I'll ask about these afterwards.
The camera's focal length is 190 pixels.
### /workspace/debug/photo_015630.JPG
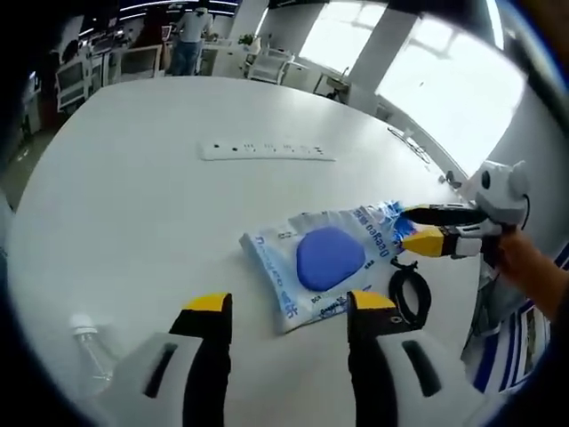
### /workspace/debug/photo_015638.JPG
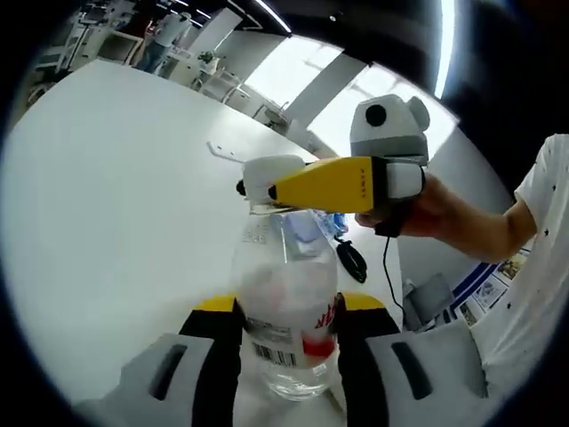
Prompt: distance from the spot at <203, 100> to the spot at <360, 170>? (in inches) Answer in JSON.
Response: {"result_in": 32.1}

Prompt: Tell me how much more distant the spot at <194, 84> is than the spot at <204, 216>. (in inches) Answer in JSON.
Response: {"result_in": 76.2}

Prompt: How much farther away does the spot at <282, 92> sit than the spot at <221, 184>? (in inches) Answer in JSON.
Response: {"result_in": 113.1}

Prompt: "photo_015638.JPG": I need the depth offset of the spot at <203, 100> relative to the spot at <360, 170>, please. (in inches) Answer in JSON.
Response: {"result_in": 21.6}

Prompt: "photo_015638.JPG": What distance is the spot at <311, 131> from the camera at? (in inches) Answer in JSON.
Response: {"result_in": 112.9}

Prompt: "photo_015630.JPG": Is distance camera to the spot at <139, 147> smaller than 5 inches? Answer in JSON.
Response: {"result": false}

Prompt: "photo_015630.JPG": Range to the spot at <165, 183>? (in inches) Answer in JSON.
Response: {"result_in": 8.3}

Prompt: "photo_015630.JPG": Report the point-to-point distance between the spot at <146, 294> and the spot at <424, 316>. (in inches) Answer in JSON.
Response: {"result_in": 14.9}

